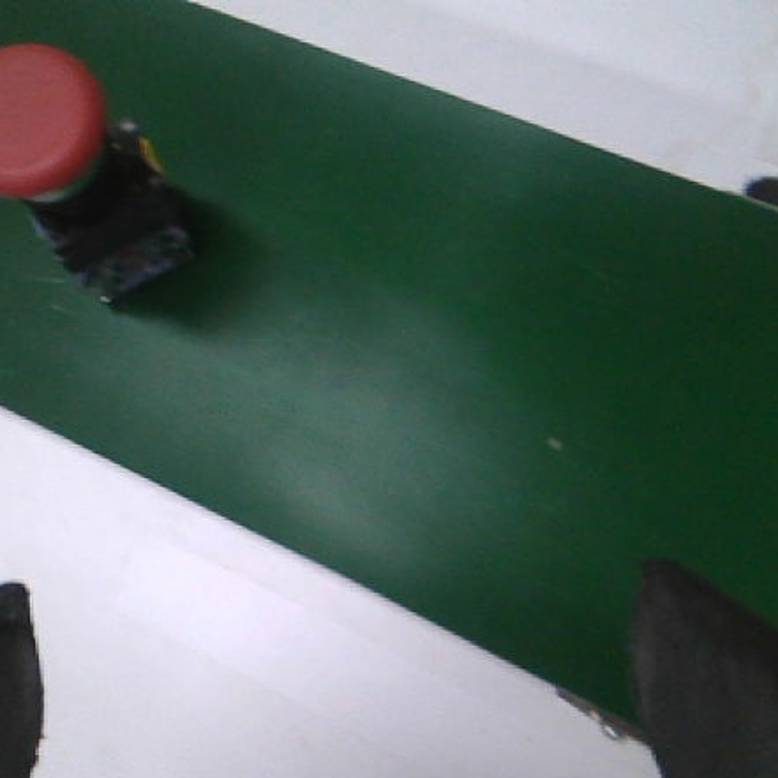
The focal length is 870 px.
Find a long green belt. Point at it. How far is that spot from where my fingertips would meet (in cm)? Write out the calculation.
Where the fingertips would meet: pixel (348, 641), depth ≈ 11.7 cm
Long green belt: pixel (475, 357), depth ≈ 25.4 cm
Forward = object depth − fingertip depth = 25.4 − 11.7 = 13.7 cm
Right of the fingertips ≈ 4.1 cm
Down from the fingertips ≈ -4.5 cm
Distance = √(forward² + right² + down²) = √(13.7² + 4.1² + (-4.5)²) = 15.0 cm
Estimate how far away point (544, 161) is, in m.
0.264
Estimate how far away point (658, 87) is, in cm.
34.0
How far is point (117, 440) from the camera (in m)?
0.261
